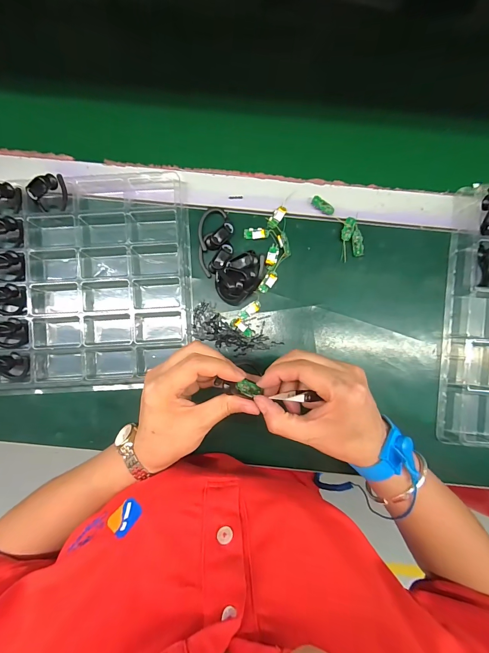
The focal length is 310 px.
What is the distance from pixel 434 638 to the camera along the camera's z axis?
0.651 ft

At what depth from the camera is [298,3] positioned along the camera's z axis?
67.6cm

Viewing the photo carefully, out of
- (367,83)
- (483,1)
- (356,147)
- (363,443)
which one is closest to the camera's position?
(363,443)

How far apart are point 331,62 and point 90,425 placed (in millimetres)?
886

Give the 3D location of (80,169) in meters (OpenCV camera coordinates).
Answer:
(-0.193, -0.181, 0.359)

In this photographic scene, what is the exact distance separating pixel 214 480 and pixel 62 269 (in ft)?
1.007

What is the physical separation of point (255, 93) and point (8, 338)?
0.807m

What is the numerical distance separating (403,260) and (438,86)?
520mm

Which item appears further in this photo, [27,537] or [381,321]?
[381,321]

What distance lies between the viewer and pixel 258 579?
192mm

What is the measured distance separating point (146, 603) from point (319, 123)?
962 mm

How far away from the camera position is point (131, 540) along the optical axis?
0.204 metres

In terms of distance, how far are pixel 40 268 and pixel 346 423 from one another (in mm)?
369

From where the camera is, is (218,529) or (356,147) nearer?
(218,529)

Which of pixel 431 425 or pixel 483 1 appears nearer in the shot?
pixel 431 425

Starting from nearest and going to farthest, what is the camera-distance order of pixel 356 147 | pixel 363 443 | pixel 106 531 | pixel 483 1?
pixel 106 531 → pixel 363 443 → pixel 483 1 → pixel 356 147

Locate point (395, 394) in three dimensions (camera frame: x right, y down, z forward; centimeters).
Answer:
(18.0, 8.4, 37.5)

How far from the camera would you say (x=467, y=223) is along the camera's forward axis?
0.375 m

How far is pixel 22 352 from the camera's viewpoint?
0.328 m

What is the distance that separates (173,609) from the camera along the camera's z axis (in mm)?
175

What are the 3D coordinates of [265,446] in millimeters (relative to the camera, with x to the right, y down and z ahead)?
(32, 190, 476)

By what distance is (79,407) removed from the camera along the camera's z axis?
0.354m

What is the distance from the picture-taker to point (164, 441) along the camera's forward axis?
0.242m
